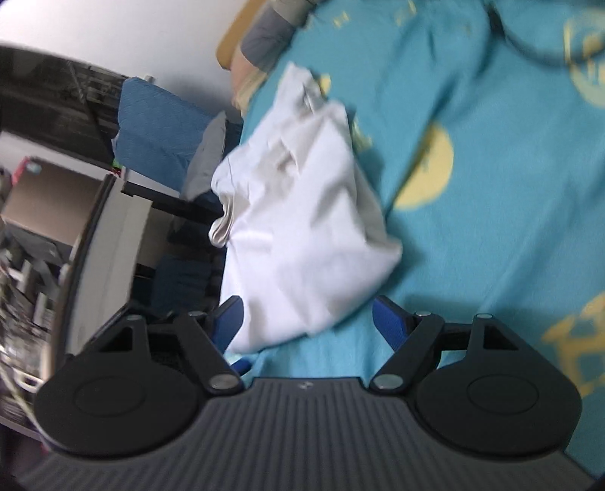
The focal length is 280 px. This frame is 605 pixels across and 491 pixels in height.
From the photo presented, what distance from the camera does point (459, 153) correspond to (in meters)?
0.169

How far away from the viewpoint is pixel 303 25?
0.598 meters

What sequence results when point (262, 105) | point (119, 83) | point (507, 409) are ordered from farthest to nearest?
1. point (119, 83)
2. point (262, 105)
3. point (507, 409)

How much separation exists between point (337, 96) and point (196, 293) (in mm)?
1128

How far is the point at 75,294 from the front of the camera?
0.564 metres

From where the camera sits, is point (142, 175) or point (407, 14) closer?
point (407, 14)

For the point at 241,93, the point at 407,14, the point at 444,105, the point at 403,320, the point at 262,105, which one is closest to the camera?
the point at 403,320

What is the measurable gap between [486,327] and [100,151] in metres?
2.159

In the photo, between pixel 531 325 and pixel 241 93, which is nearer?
pixel 531 325

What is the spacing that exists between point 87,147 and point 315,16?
5.949 ft

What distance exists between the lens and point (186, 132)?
3.812 feet

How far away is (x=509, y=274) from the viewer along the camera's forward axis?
12.0 centimetres

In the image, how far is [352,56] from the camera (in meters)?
0.341

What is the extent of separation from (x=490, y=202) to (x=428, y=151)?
0.221 ft

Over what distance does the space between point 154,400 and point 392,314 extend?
0.095 m

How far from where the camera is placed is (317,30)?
0.503 m

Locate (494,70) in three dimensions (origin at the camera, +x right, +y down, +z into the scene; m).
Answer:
(0.152, -0.134, 0.160)

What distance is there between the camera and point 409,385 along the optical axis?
0.056 meters

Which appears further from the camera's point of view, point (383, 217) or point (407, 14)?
point (407, 14)

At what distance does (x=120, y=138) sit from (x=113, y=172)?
552 millimetres

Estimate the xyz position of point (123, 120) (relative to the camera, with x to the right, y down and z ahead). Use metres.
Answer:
(-0.918, -0.574, 1.097)

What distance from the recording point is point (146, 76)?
1058 mm

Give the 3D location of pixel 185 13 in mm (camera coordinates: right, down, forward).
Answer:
(-513, -933, 818)
